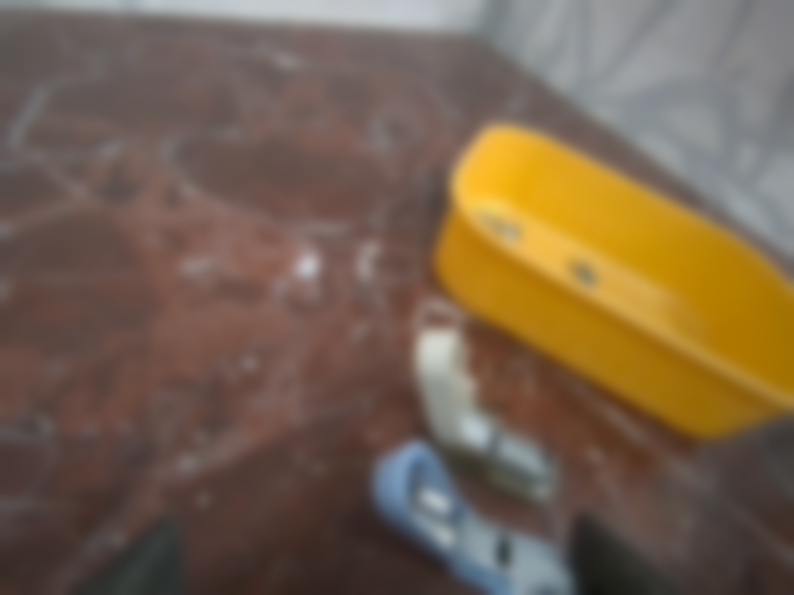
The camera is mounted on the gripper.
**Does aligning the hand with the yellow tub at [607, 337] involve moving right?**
yep

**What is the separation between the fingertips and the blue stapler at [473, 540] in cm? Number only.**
9.6

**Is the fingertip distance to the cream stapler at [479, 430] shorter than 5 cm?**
nope

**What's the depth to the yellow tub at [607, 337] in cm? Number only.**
22.7

